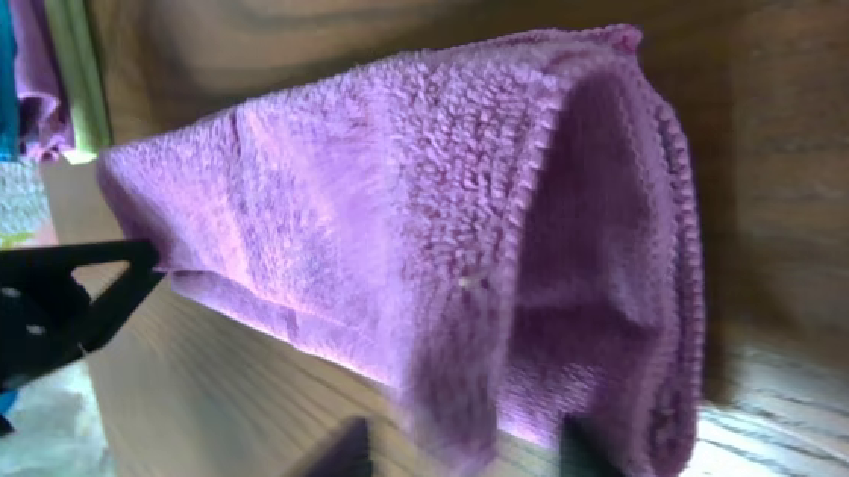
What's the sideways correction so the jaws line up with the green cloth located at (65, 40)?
Left 29.5cm.
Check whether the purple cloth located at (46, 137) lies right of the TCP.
No.
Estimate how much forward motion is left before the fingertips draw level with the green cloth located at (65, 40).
32.9cm.
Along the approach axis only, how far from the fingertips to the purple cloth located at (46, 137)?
31.2cm.
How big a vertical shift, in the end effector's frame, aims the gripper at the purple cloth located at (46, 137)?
Up 0.9cm.
